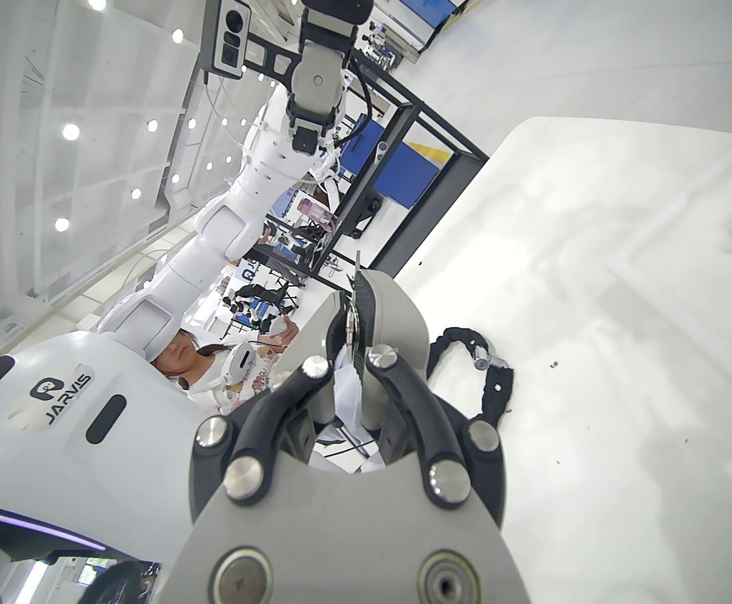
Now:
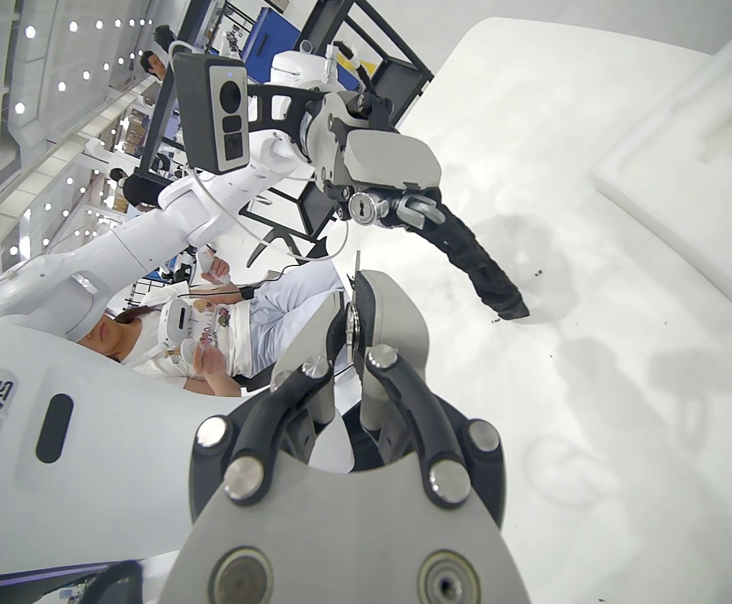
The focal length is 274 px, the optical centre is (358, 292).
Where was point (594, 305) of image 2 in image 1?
[608, 409]
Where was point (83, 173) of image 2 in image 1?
hidden
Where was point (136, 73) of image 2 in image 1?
hidden
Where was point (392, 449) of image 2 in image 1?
on the gripper
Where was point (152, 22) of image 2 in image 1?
hidden
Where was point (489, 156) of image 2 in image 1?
[518, 241]
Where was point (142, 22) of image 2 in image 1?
hidden
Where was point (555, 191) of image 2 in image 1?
[576, 278]
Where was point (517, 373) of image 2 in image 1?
[520, 476]
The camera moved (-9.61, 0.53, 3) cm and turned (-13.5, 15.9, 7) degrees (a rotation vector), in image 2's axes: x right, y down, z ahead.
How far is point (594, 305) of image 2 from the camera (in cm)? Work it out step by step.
Same point in image 1: (608, 409)
Lens distortion: too large to triangulate
Depth ≈ 30.0 cm
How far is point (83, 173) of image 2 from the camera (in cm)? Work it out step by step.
Same point in image 1: hidden, so can't triangulate
Depth ≈ 397.6 cm
